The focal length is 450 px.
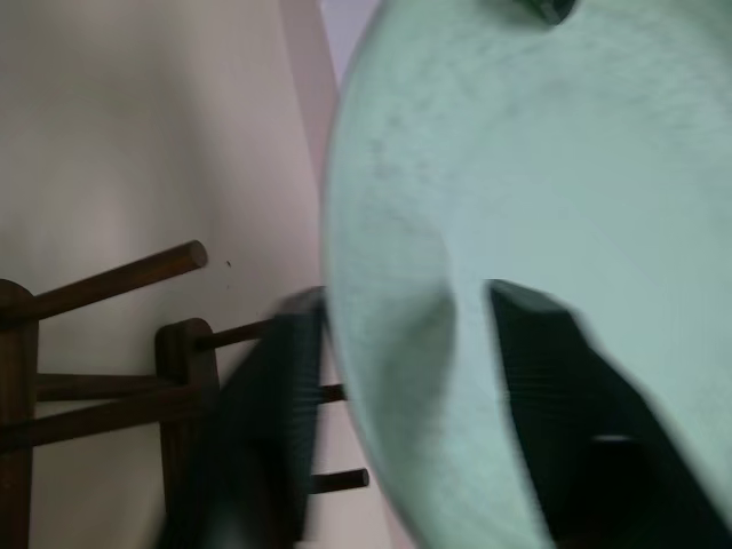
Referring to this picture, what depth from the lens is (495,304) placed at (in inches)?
3.59

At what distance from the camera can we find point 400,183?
109 millimetres

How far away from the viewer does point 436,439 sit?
10.1 centimetres

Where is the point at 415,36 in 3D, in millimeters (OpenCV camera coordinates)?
(13, -58, 109)

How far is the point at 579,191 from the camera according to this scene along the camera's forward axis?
0.139m

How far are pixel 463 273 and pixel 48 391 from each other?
0.478 ft

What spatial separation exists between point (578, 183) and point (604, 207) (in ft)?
0.045

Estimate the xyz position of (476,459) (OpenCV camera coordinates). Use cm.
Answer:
(2.7, 4.3, 10.5)

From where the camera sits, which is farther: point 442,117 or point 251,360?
point 442,117

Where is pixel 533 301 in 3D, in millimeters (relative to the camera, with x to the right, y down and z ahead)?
(33, 5, 87)

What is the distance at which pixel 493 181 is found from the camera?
0.406 ft

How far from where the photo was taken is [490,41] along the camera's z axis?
0.120 meters

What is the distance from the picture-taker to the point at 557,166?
134 millimetres

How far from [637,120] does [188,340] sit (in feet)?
0.686

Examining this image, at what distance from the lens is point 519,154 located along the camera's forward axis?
0.420ft

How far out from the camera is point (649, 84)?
0.483ft

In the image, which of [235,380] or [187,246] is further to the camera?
[187,246]

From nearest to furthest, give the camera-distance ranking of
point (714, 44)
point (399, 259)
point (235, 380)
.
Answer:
1. point (235, 380)
2. point (399, 259)
3. point (714, 44)

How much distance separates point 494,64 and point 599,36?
0.041 metres

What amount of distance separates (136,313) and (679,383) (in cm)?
22.2

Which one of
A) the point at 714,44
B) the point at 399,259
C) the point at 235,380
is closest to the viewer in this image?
the point at 235,380

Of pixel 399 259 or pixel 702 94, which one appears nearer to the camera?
pixel 399 259
